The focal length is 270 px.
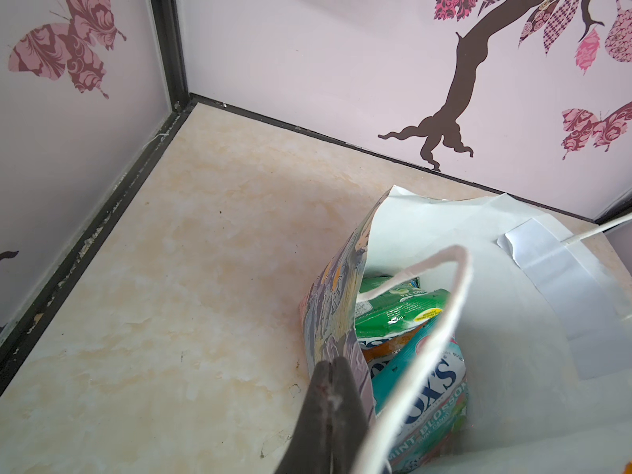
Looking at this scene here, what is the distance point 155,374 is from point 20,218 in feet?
0.779

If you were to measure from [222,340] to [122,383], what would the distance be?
10.5 centimetres

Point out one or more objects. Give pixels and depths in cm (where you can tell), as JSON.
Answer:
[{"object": "green pouch", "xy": [397, 312], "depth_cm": 22.6}, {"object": "white cord handle", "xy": [455, 295]}, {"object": "teal pouch", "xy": [441, 388]}]

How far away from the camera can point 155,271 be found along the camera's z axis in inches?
14.78

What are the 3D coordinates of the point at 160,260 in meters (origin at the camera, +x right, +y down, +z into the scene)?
(-0.216, 0.030, 0.385)

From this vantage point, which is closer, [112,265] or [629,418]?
[629,418]

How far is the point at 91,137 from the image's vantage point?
0.405 meters

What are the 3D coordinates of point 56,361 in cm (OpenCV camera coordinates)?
(-27.8, 12.4, 30.5)

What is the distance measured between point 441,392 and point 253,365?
22.2 cm

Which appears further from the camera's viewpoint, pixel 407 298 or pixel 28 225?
pixel 28 225

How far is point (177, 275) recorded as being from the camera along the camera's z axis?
14.91 inches

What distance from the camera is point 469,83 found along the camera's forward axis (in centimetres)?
52.8

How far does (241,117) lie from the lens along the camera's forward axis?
576 millimetres

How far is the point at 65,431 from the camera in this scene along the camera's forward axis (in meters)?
0.280

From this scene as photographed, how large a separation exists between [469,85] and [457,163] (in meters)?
0.189

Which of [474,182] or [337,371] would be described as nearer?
[337,371]

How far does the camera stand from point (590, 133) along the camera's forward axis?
581 millimetres

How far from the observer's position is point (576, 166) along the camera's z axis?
2.124 feet
